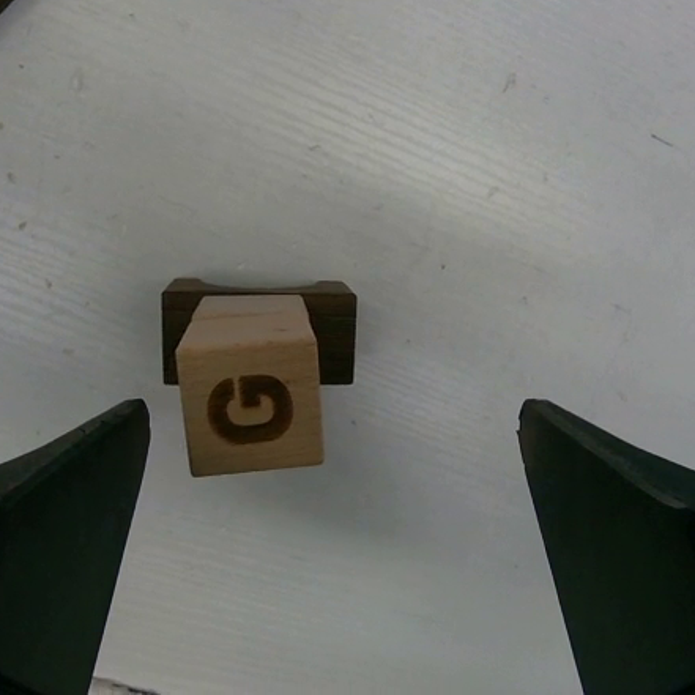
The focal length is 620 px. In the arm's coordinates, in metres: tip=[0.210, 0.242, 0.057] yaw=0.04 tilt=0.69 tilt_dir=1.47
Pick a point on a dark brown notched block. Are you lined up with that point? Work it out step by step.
Dark brown notched block: at (336, 327)
Spot straight below the gripper: (323, 357)
Error right in the picture ~ 0.004 m
Error up in the picture ~ 0.009 m
Picture right, in the arm's axes = (cos(yaw), sin(yaw)) = (cos(0.04), sin(0.04)) = (0.999, 0.040)
Picture up, in the arm's axes = (-sin(yaw), cos(yaw)) = (-0.040, 0.999)
Move = error right * picture right + error up * picture up = 0.004 * (0.999, 0.040) + 0.009 * (-0.040, 0.999) = (0.004, 0.009) m
Goal = tip + move = (0.210, 0.242) + (0.004, 0.009) = (0.214, 0.251) m
Length of the move = sqrt(0.004**2 + 0.009**2) = 0.010 m
Lined up (within 0.02 m)? 0.010 < 0.02, so yes
